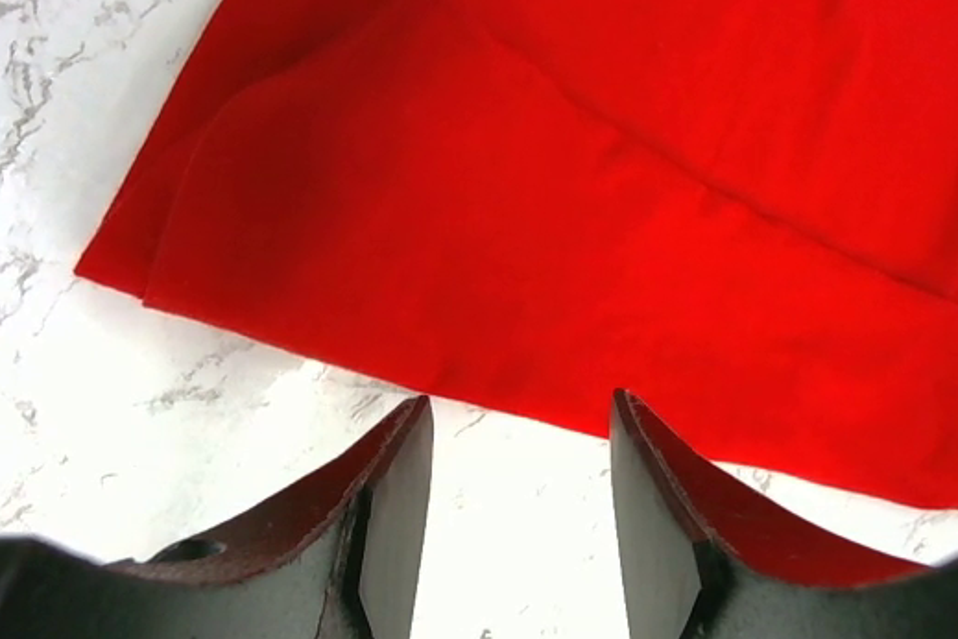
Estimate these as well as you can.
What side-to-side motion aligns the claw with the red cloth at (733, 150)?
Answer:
Right 77 mm
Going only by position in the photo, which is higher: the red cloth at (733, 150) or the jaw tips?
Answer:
The red cloth at (733, 150)
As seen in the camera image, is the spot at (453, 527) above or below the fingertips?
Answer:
Below
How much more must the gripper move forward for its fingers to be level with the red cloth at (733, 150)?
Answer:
Roughly 133 mm
